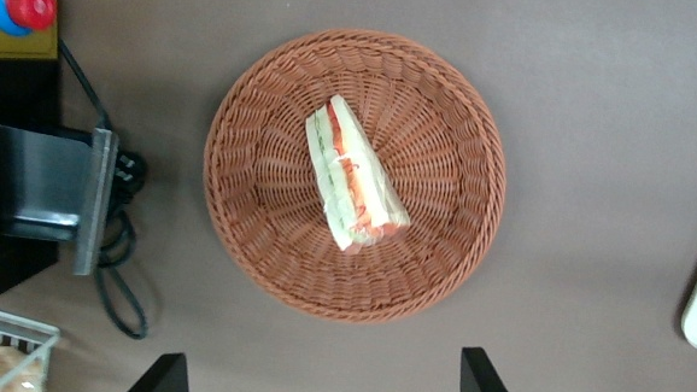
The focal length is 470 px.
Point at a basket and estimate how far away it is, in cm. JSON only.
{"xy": [445, 241], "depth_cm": 50.0}
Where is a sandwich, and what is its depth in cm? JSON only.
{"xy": [351, 177], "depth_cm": 40.2}
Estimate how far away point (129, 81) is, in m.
0.49
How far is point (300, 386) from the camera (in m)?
0.59
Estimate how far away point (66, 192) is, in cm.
45.7
